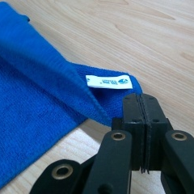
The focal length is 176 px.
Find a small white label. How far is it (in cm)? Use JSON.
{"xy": [108, 82], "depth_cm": 13.9}
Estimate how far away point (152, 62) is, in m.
0.18
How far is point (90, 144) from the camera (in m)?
0.14
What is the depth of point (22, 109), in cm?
15.2
